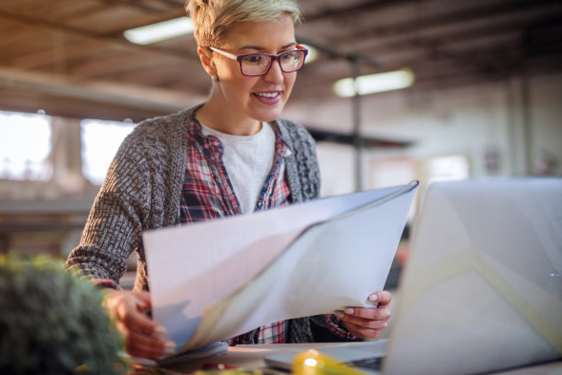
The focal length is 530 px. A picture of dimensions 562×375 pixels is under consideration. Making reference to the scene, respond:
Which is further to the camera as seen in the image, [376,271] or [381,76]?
[381,76]

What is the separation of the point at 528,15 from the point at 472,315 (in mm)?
7689

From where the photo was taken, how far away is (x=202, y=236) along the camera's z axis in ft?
1.84

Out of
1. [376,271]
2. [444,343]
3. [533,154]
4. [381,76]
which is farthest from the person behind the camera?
[533,154]

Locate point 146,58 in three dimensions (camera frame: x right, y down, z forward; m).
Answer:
(-2.24, -2.15, 8.77)

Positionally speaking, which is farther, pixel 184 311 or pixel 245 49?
pixel 245 49

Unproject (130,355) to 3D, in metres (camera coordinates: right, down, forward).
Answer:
(-0.19, 0.21, 0.66)

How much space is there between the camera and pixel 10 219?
3192 mm

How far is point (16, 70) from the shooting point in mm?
9185

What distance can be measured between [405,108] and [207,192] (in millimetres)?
10789

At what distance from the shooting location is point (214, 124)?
45.5 inches

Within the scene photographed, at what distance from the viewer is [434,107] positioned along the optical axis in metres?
11.0

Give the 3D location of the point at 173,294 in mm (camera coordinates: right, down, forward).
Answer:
(-119, 118, 578)

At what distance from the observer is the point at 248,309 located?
62 cm

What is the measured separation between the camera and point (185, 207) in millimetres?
1075

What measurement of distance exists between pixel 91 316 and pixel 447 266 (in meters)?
0.37

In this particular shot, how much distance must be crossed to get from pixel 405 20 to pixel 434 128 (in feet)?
13.2

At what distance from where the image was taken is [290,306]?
698 mm

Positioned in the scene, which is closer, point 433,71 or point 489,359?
point 489,359

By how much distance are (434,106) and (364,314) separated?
10.8m

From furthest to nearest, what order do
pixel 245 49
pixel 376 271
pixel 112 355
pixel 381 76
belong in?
pixel 381 76
pixel 245 49
pixel 376 271
pixel 112 355

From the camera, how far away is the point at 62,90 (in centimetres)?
265

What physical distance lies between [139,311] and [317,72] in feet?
31.6
